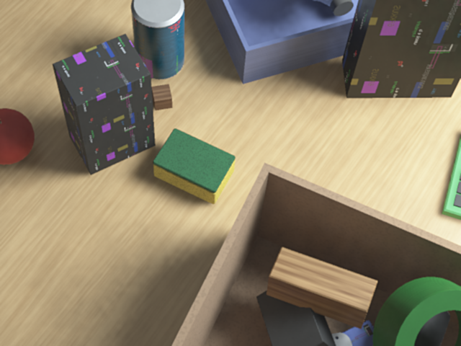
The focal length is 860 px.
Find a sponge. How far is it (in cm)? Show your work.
Position in the image: (194, 166)
Opposite edges: (161, 149), (227, 181)
Size in the image = √((227 - 161)² + (181 - 149)²) = 73 px
Physical size ≈ 9.1 cm
Distance = focal length × physical size / size in the image = 860 × 9.1 / 73 = 107.2 cm
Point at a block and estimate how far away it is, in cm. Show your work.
Position in the image: (162, 96)
Opposite edges: (160, 85), (164, 109)
Size in the image = √((164 - 160)² + (109 - 85)²) = 24 px
Physical size ≈ 3.2 cm
Distance = focal length × physical size / size in the image = 860 × 3.2 / 24 = 114.7 cm
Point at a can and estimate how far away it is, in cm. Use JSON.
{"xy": [159, 35], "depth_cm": 106.1}
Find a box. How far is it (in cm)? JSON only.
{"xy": [106, 102], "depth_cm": 96.1}
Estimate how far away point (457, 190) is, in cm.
107.4
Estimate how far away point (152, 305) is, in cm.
100.3
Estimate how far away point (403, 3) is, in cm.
97.7
